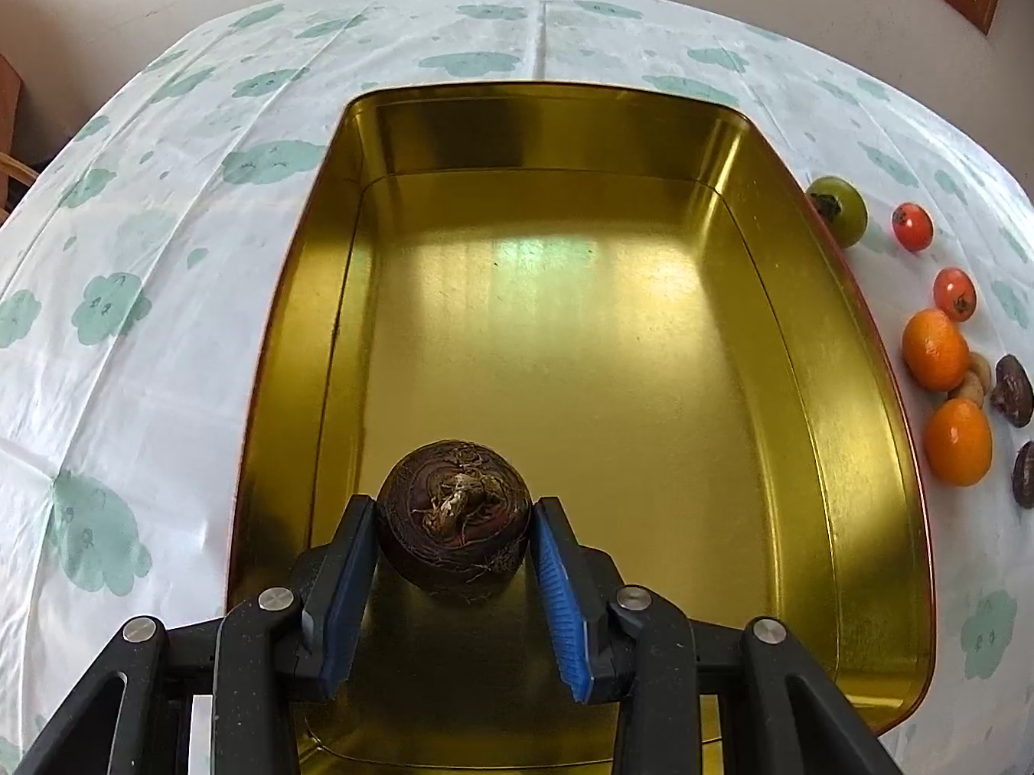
Q1. Would moving the green tomato at (843,209) a bit to the left, as the camera sees it, bring it sideways closer to the dark brown round fruit at (451,503)?
A1. yes

Q2. Horizontally in the camera view, the space between the green tomato at (843,209) and the dark brown round fruit at (451,503) lies on which side of the dark brown round fruit at (451,503), left or right?
A2. right

Q3. Assuming they are the same real size, which would fill more of this camera's frame, the green tomato at (843,209) or the dark brown round fruit at (451,503)?
A3. the dark brown round fruit

